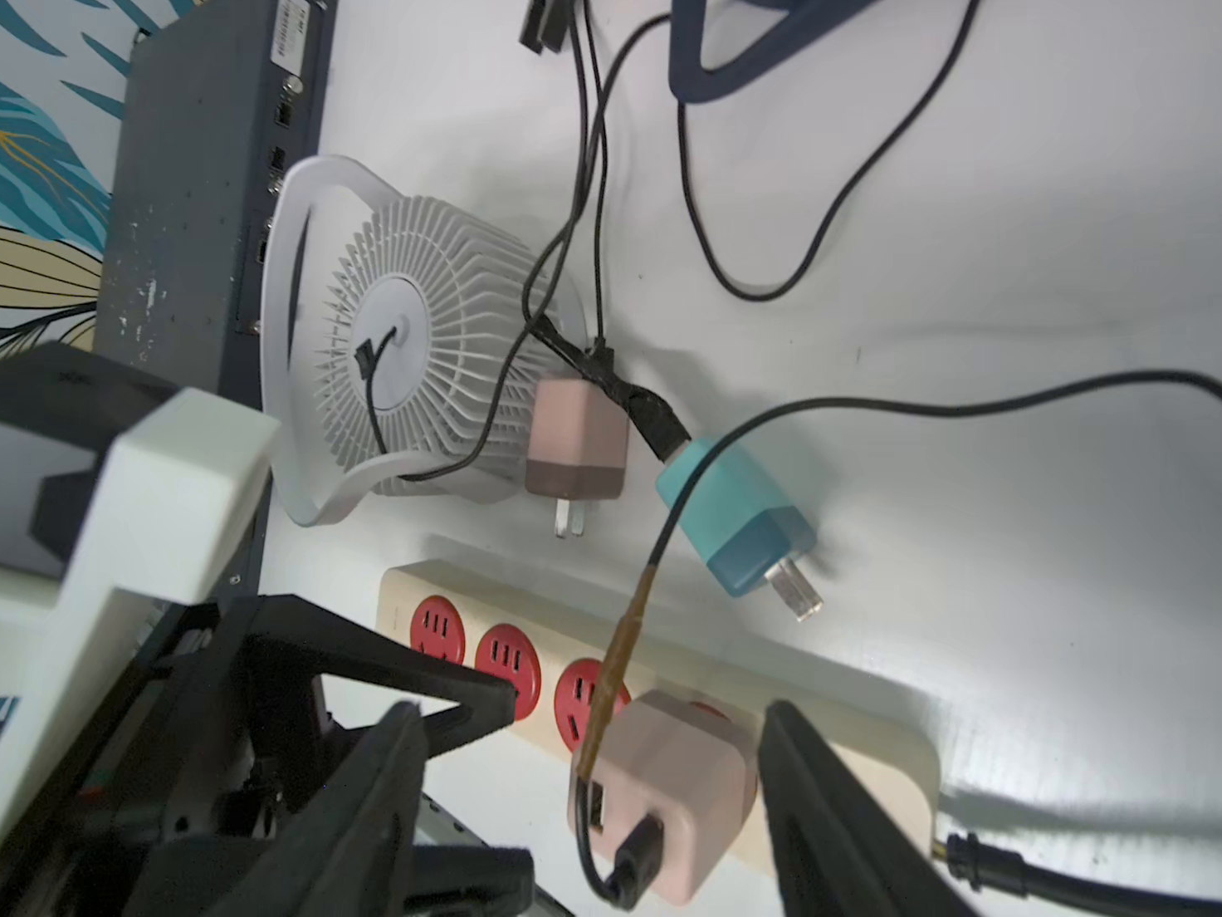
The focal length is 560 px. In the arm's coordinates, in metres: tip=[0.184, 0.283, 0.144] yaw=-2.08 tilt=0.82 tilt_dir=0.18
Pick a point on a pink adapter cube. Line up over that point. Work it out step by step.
Pink adapter cube: pixel (667, 791)
Where the gripper would land: (798, 607)
Gap right in the image ≈ -0.018 m
Gap up in the image ≈ -0.036 m
Image right, in the arm's axes = (cos(yaw), sin(yaw)) = (cos(-2.08), sin(-2.08)) = (-0.487, -0.873)
Image up, in the arm's axes = (-sin(yaw), cos(yaw)) = (0.873, -0.487)
Move = gap right × image right + gap up × image up = -0.018 × (-0.487, -0.873) + (-0.036) × (0.873, -0.487) = (-0.023, 0.033) m
Goal = tip + move = (0.184, 0.283) + (-0.023, 0.033) = (0.161, 0.316) m
Length of the move = √((-0.023)² + 0.033²) = 0.040 m
Lined up before the move (within 0.02 m)? 0.040 ≥ 0.02, so no
